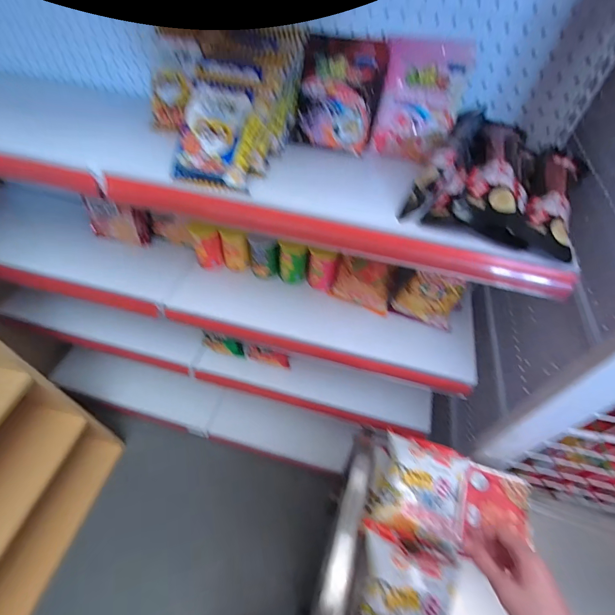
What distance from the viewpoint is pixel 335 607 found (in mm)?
544

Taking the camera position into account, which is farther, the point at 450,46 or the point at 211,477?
the point at 211,477

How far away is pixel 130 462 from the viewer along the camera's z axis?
1382 mm

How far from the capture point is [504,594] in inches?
15.38

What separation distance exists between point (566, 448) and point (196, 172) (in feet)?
2.562

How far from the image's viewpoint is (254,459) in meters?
1.407

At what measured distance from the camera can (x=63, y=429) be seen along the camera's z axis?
1.091 m

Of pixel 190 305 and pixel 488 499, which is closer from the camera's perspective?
pixel 488 499

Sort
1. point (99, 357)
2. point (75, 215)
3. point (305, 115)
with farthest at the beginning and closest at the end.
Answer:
1. point (99, 357)
2. point (75, 215)
3. point (305, 115)

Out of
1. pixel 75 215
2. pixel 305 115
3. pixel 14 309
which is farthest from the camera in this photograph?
pixel 14 309

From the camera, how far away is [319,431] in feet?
4.533

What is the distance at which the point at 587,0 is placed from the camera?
47.5cm

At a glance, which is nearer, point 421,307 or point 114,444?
point 421,307

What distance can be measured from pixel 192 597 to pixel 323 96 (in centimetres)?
158.7

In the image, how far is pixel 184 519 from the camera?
1341 millimetres

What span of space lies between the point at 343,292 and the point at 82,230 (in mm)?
697

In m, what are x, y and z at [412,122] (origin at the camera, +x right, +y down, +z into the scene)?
(0.175, -0.308, 0.579)

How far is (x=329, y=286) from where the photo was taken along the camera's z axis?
2.667 ft

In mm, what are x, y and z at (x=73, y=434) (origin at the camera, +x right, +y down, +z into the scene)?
(-761, 412, 1131)

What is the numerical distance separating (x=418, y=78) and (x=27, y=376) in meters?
1.111

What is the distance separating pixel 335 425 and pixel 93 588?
101.9cm

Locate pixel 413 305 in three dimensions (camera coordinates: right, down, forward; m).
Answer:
(0.225, -0.005, 0.738)

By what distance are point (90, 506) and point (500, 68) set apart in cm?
173.1
